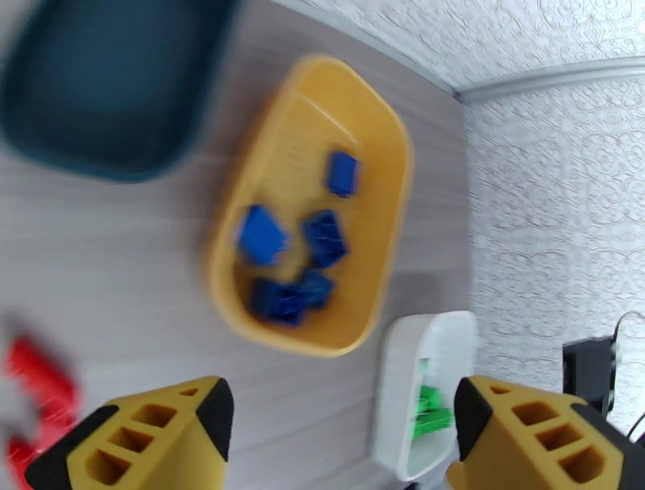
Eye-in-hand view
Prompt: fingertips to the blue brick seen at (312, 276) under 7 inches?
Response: no

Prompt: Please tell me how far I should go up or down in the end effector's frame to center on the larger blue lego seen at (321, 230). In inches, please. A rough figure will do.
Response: Shift 2 inches down.

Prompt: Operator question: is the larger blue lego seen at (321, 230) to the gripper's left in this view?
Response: yes

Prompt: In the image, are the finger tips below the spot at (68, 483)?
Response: No.

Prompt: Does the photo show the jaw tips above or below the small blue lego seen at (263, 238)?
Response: In the photo, the jaw tips are below the small blue lego seen at (263, 238).

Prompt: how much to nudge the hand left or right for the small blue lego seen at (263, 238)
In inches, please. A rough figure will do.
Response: Maybe 2 inches left.

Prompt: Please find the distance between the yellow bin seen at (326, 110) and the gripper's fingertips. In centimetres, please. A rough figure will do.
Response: Estimated at 30 centimetres.

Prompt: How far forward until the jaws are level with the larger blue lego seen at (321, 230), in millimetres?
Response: About 232 millimetres along the axis.

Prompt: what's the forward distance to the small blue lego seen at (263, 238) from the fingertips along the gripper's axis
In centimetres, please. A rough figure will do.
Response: Estimated 18 centimetres.

